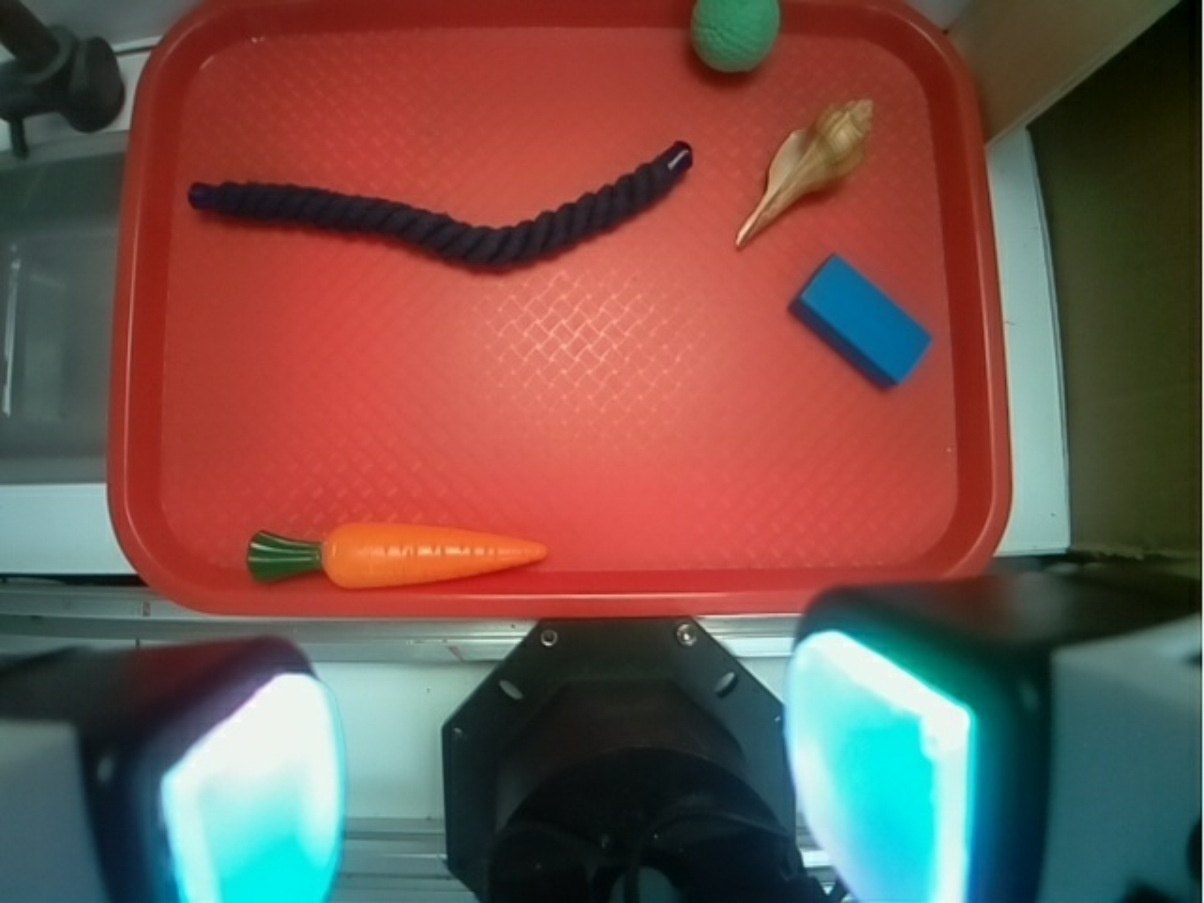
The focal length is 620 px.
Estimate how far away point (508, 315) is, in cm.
29.1
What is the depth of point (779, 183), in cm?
28.6
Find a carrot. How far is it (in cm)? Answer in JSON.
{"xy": [399, 554], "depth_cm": 26.8}
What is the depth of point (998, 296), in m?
0.28
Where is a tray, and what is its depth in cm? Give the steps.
Pixel: (565, 377)
Opposite edges: (117, 308), (998, 308)
Size in the image = 998 − 117 = 881 px
Actual size ≈ 41.1 cm
Distance from the camera = focal length × actual size / size in the image = 620 × 41.1 / 881 = 28.9 cm
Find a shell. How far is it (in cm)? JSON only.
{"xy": [809, 170], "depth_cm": 27.6}
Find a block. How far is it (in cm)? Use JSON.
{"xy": [860, 320], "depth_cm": 28.0}
